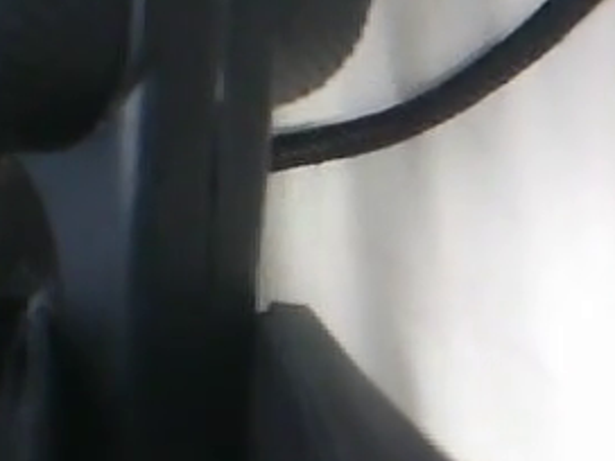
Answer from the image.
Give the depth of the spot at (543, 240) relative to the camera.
22.5 centimeters from the camera.
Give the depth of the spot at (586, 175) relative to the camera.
21.9 centimeters from the camera.
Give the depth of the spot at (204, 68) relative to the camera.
9.4 centimeters from the camera.
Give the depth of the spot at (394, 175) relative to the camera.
23.0 centimeters from the camera.
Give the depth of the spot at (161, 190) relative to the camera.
9.6 centimeters from the camera.
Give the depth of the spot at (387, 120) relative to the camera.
22.4 centimeters from the camera.
